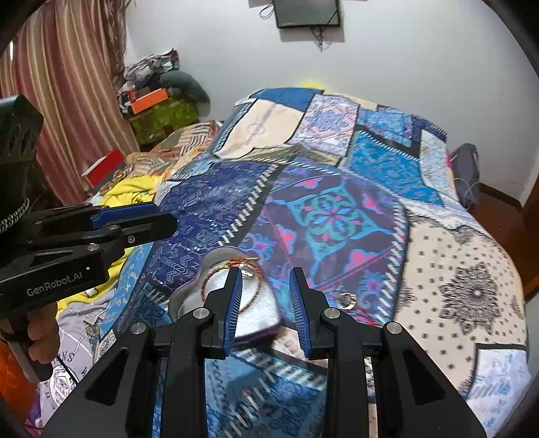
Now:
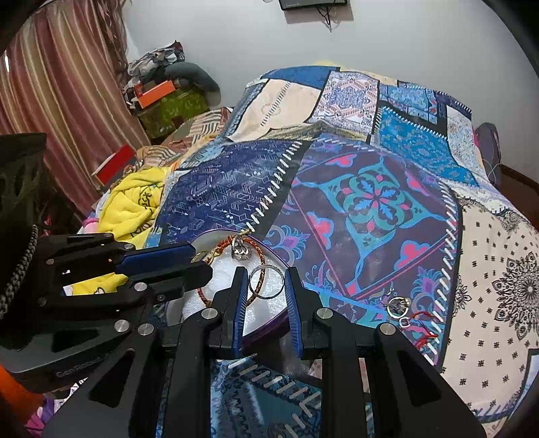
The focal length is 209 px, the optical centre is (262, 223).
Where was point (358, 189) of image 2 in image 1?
[318, 207]
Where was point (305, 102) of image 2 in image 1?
[287, 123]
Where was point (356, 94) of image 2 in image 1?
[336, 117]
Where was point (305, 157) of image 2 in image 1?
[278, 179]
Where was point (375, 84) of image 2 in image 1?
[355, 108]
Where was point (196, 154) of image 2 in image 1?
[186, 167]
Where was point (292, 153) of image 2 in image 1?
[268, 174]
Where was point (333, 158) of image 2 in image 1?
[302, 180]
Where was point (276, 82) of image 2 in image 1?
[263, 103]
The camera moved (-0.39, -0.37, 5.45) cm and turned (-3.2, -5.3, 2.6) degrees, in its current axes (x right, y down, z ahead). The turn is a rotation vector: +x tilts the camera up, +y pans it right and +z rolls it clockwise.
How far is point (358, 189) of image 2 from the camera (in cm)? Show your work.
In image 1: (318, 207)
Lens distortion: too large to triangulate
Depth by eye ≈ 19.4 cm
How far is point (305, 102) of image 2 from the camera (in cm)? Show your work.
In image 1: (287, 123)
Lens distortion: too large to triangulate
Depth by eye ≈ 50.4 cm
